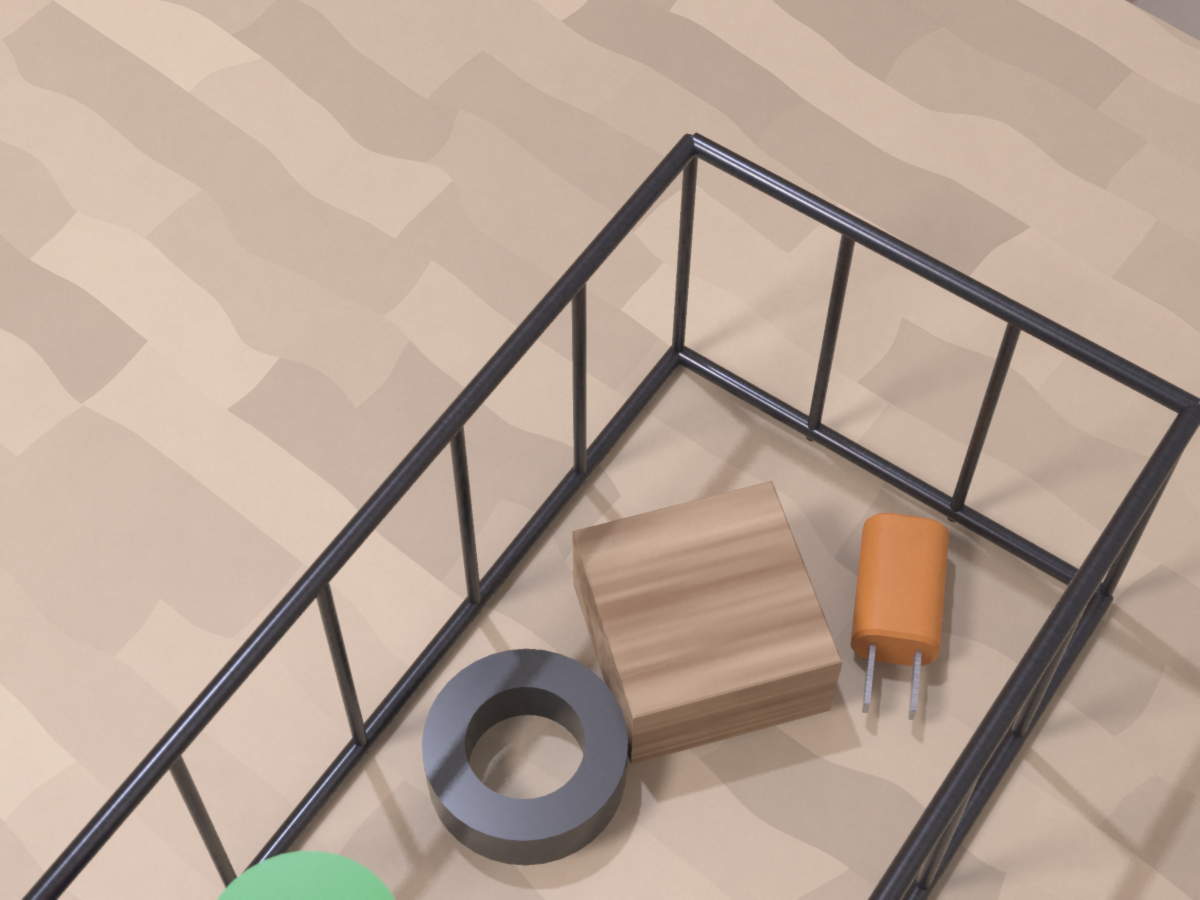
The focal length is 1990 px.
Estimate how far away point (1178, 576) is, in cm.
57.5
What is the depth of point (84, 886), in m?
0.526
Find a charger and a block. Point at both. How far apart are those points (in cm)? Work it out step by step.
Charger: pixel (900, 595), depth ≈ 55.1 cm
Block: pixel (704, 621), depth ≈ 53.0 cm
Offset in the image plane ≈ 5.6 cm
Depth offset = 55.1 - 53.0 = 2.1 cm
Total distance = √(offset in the image plane² + depth offset²) = √(5.6² + 2.1²) = 6.0 cm
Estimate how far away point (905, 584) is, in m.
0.552
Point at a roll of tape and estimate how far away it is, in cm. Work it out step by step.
Position in the image: (502, 699)
Opposite edges: (525, 649), (525, 864)
Span in pixels = 864 - 649 = 215 px
Physical span ≈ 5.7 cm
Depth = focal length · physical span / span in pixels = 1990 · 5.7 / 215 = 52.8 cm
